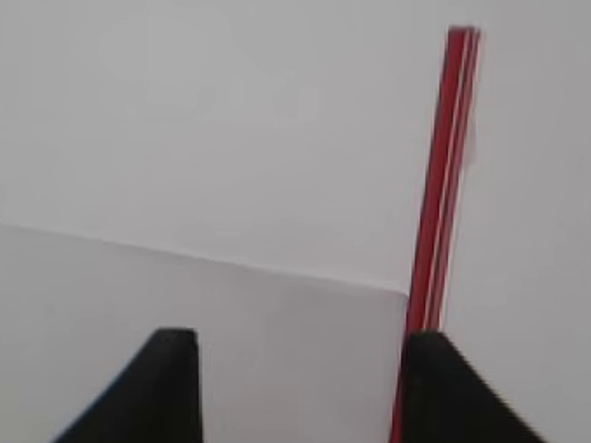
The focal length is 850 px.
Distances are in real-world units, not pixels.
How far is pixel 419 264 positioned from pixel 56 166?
116 mm

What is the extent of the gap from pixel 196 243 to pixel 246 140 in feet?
0.118

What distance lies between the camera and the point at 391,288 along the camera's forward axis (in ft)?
0.868

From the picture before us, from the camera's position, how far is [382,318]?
263mm

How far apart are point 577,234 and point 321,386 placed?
19.0 cm

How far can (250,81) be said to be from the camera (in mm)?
270

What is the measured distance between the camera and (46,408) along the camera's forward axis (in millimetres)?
257

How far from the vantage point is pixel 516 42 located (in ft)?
0.900

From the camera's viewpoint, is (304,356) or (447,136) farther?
(447,136)

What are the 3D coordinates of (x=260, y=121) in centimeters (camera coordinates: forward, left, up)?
(26.8, 1.1, 3.2)

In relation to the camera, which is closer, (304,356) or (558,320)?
(304,356)

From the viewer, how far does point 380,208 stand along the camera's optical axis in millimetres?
267

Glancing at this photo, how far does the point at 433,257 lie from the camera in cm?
26.6

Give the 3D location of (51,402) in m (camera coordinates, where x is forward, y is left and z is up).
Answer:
(0.257, 0.072, -0.053)

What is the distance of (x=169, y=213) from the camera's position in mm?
264

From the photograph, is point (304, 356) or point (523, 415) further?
point (523, 415)

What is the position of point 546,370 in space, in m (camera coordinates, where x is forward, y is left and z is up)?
(0.264, -0.077, -0.045)

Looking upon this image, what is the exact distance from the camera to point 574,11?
27.6 centimetres

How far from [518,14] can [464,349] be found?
0.360ft

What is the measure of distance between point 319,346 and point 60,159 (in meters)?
0.175

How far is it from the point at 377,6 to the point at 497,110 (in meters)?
0.052
